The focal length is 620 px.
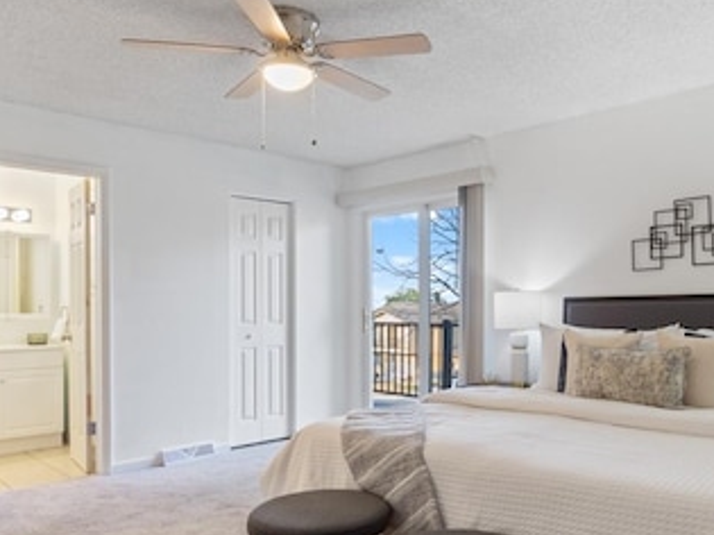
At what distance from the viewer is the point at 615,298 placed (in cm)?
391

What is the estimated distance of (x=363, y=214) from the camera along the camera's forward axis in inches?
243

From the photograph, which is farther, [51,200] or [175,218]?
[51,200]

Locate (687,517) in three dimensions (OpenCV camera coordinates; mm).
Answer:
(840, 635, 1400)

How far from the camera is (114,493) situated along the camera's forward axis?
167 inches

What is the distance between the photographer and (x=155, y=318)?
16.5ft

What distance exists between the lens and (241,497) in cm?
397

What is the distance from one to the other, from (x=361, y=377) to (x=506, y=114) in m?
2.86

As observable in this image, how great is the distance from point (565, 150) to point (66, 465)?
450 cm

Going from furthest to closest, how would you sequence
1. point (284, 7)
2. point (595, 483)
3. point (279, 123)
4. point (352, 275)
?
point (352, 275)
point (279, 123)
point (284, 7)
point (595, 483)

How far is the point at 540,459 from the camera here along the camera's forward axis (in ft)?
6.10

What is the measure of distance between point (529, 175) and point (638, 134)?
0.90 m

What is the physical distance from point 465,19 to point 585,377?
1811 mm

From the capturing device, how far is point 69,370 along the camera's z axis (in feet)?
19.6

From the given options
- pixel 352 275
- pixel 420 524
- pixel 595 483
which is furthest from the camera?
pixel 352 275

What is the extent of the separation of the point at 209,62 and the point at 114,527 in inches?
102

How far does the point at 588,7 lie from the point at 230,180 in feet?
11.2

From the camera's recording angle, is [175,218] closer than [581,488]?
No

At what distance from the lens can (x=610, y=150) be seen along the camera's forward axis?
4.09 metres

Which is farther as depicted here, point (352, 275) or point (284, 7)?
point (352, 275)

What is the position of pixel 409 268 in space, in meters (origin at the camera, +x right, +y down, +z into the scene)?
(0.53, 0.02, 5.83)

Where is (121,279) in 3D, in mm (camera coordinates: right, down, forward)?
(-1647, 119, 4893)

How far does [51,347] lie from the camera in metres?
5.94
